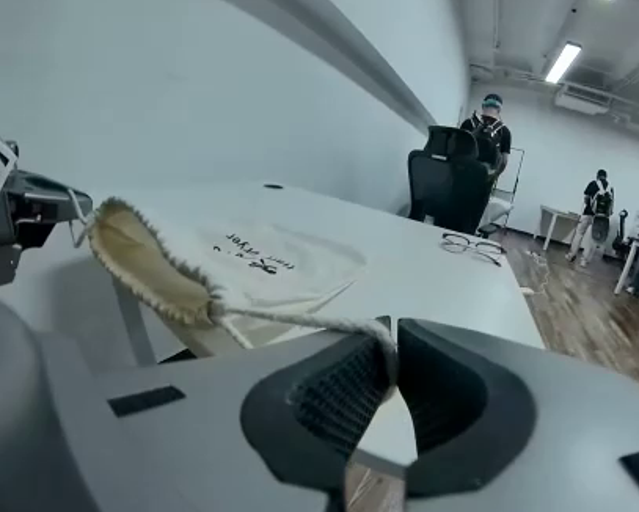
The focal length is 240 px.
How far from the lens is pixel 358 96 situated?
122.6cm

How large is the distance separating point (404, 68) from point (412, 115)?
897 millimetres

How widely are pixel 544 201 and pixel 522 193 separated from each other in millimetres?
526

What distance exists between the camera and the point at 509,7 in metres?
1.218

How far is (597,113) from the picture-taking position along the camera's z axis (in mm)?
1925

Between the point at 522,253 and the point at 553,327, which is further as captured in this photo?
the point at 522,253

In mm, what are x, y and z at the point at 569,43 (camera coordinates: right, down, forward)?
(2681, -2332, 955)

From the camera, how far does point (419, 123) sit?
7.303ft

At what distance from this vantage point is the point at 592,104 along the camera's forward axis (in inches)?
68.18

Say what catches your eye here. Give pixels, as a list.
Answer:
- cord [311, 319]

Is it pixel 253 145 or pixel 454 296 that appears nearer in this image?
pixel 454 296

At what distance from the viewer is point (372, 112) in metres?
1.414

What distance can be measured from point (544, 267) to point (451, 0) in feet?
11.907

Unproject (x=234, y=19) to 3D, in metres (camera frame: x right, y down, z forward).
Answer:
(-0.346, -0.731, 0.559)

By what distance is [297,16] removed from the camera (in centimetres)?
68.5

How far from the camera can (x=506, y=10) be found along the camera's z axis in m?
1.297

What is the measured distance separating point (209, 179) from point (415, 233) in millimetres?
711

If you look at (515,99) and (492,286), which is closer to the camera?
(492,286)
